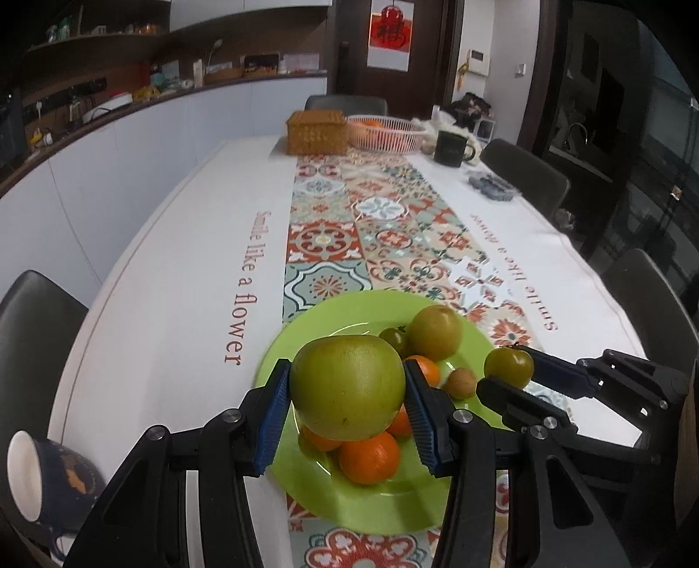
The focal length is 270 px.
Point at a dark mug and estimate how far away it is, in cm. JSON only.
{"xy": [450, 150], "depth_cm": 62.1}
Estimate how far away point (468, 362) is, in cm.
22.4
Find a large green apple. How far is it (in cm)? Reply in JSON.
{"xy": [345, 381], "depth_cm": 9.0}
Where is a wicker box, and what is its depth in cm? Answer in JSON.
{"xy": [314, 131], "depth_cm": 57.9}
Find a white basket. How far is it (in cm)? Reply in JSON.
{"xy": [399, 136], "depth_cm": 63.1}
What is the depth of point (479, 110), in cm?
142.1
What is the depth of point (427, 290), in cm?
30.6
